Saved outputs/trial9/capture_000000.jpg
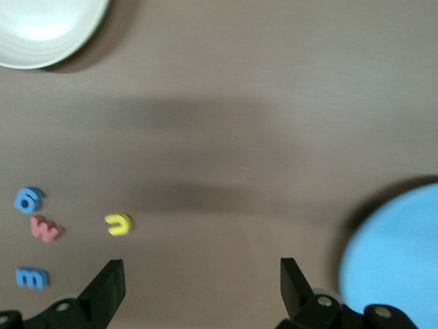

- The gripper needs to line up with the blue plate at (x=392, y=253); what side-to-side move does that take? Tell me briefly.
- Estimate: 19 cm to the right.
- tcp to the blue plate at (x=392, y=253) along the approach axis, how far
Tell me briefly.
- Close to 10 cm.
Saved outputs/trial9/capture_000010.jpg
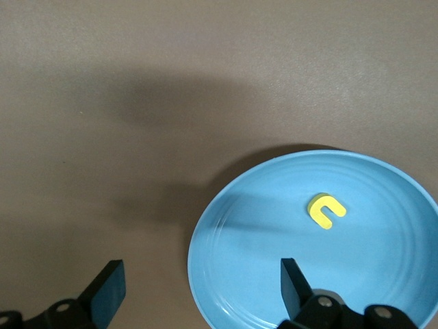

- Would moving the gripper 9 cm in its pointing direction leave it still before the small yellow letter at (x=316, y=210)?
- nope
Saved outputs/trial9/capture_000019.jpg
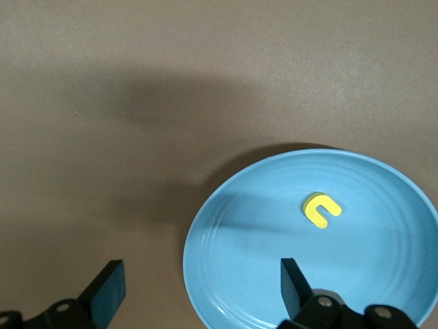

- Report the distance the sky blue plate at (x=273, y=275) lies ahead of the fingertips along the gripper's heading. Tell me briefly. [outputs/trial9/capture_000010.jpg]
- About 6 cm.
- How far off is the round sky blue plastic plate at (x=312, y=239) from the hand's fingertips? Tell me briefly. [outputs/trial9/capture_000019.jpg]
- Something like 10 cm.
